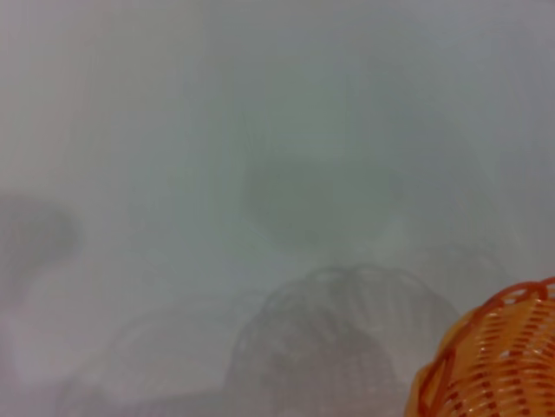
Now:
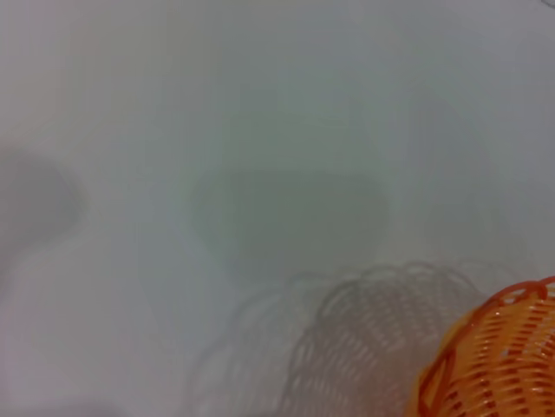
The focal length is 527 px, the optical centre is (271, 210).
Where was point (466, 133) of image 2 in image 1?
[435, 143]
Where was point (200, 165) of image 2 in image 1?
[200, 217]
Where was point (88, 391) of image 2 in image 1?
[134, 401]
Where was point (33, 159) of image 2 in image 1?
[75, 237]
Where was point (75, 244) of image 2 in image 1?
[113, 295]
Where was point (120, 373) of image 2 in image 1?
[156, 385]
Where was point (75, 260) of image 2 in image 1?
[114, 307]
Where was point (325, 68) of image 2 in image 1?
[298, 114]
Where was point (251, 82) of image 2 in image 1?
[235, 140]
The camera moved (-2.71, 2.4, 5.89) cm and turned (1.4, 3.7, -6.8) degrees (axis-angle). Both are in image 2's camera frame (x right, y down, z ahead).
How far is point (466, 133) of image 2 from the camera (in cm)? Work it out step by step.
Same point in image 1: (435, 143)
Lens distortion: small
Corrected for the turn = (435, 143) rotated by (-1.4, -3.7, 6.8) degrees = (404, 175)
Parallax in x = 404 - 466 = -62 px
Pixels from centre = 404 - 271 = 133 px
Depth = (focal length · move right - pixels from centre · move ahead) / parallax = (527 · (-2.71) - 133 · 5.89) / (-62) = (-1428.17 - 783.37) / (-62) = -2211.54 / (-62) = 35.7 cm
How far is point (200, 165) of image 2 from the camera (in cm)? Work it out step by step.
Same point in image 1: (200, 217)
Lens distortion: small
Corrected for the turn = (200, 217) rotated by (-1.4, -3.7, 6.8) degrees = (164, 219)
Parallax in y = 219 - 165 = 54 px
Pixels from centre = 219 - 210 = 9 px
Depth = (focal length · move down - pixels from centre · move ahead) / parallax = (527 · 2.4 - 9 · 5.89) / 54 = (1264.8 - 53.01) / 54 = 1211.79 / 54 = 22.4 cm
